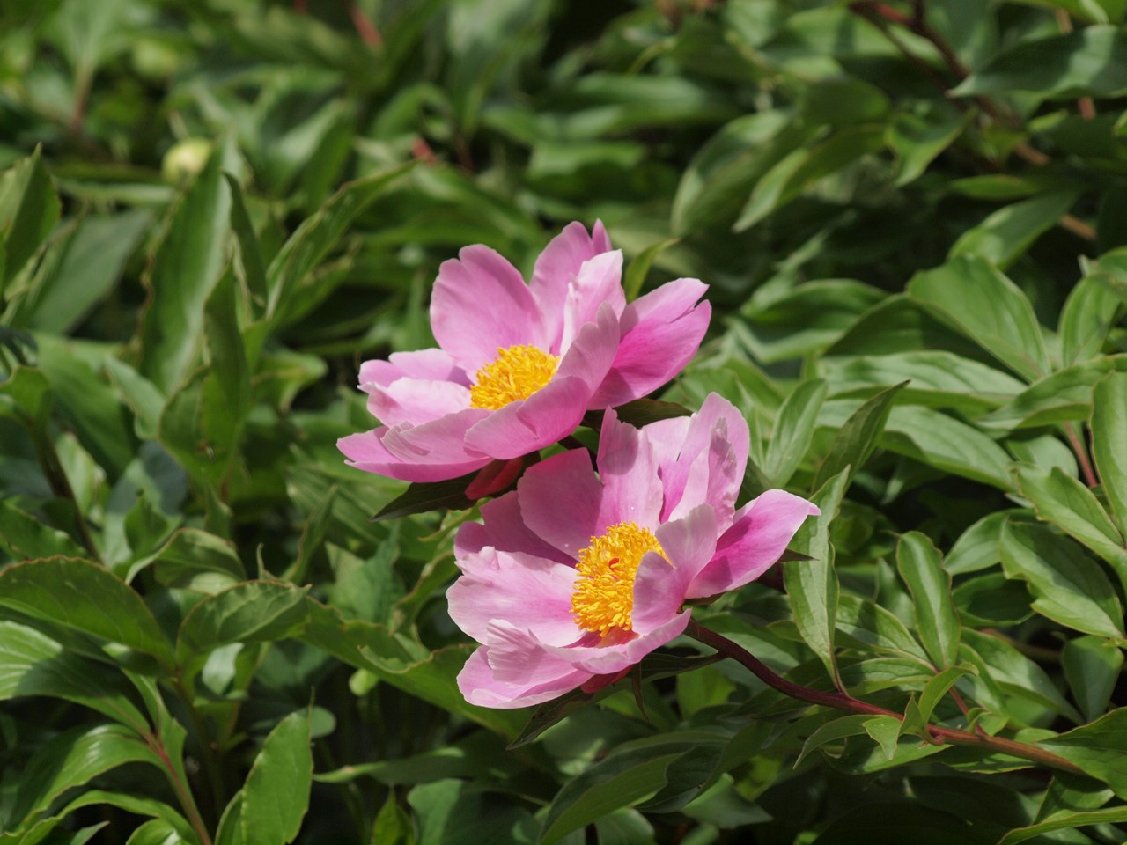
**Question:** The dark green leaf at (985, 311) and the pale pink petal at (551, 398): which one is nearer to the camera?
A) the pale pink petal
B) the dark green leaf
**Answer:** A

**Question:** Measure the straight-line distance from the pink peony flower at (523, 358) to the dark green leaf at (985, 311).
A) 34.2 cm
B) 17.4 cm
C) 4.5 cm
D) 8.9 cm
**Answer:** B

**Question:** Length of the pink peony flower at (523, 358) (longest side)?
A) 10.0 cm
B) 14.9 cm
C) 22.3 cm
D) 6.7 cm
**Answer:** A

